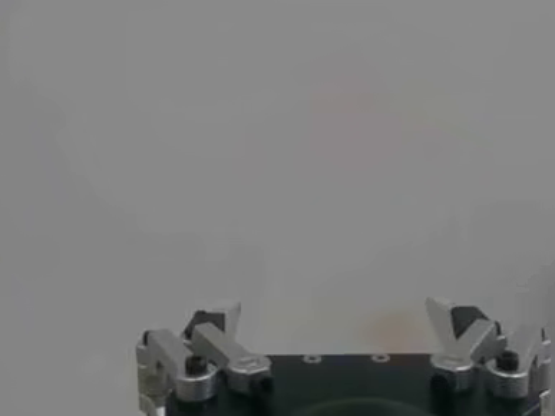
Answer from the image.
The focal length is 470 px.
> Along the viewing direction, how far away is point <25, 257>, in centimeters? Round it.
Around 68 centimeters
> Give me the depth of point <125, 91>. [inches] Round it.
Around 28 inches
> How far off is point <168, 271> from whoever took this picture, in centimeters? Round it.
Around 67 centimeters
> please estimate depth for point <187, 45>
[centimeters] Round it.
Around 71 centimeters
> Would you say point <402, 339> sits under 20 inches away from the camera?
No
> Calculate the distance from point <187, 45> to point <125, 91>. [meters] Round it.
Around 0.11 meters
